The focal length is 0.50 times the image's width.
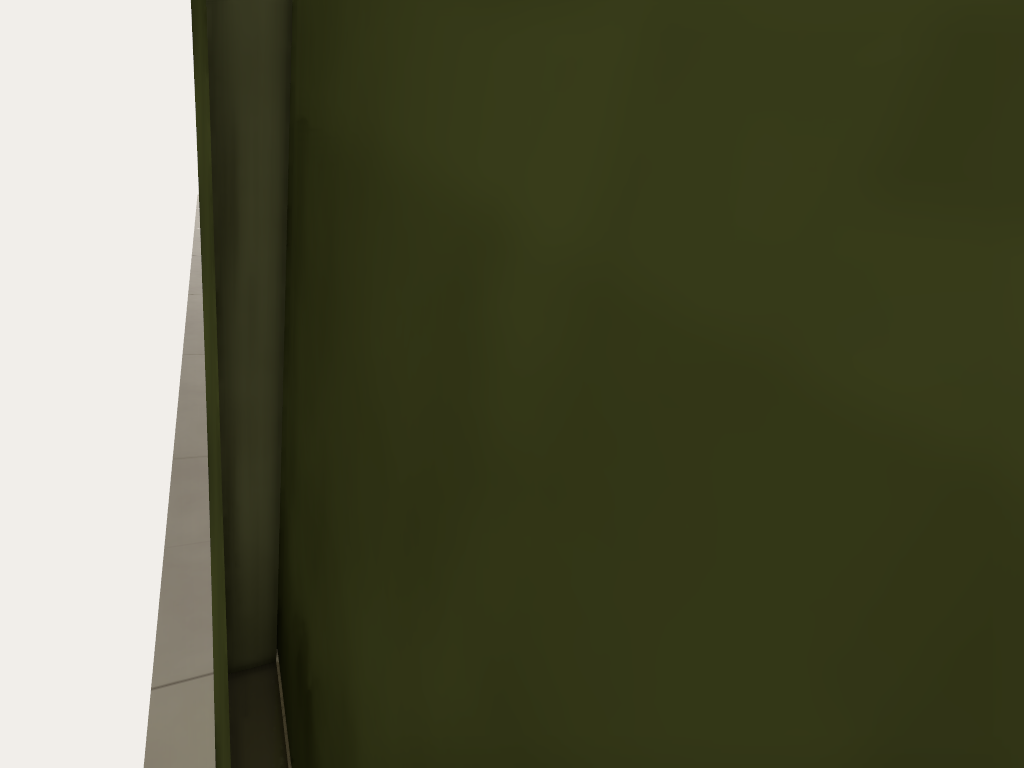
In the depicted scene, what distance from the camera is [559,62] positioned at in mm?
205

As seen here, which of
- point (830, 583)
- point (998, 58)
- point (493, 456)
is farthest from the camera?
point (493, 456)

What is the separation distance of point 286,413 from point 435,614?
0.847 metres

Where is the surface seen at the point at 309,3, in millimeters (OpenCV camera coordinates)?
(-270, -508, 699)

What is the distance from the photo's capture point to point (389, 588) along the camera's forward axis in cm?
43.8

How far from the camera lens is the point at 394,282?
401 mm

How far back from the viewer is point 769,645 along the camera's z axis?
0.132 meters

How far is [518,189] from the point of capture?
23.5 cm

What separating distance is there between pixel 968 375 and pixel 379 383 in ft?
1.321

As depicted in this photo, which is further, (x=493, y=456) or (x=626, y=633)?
(x=493, y=456)

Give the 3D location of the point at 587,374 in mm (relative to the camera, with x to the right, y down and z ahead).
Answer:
(28, -4, 195)

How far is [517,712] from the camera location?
24.9 cm

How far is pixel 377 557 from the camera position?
1.539 feet

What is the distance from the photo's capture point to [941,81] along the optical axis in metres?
0.098

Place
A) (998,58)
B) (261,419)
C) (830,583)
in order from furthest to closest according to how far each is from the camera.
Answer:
1. (261,419)
2. (830,583)
3. (998,58)

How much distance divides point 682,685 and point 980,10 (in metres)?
0.173

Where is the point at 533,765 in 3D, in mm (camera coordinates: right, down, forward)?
(10, 173, 237)

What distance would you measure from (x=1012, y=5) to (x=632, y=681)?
0.193 meters

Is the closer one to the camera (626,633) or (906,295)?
(906,295)

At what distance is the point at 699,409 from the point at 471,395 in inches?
6.09

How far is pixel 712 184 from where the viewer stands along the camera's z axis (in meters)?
0.144

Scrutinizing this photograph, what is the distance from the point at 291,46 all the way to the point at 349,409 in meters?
0.685
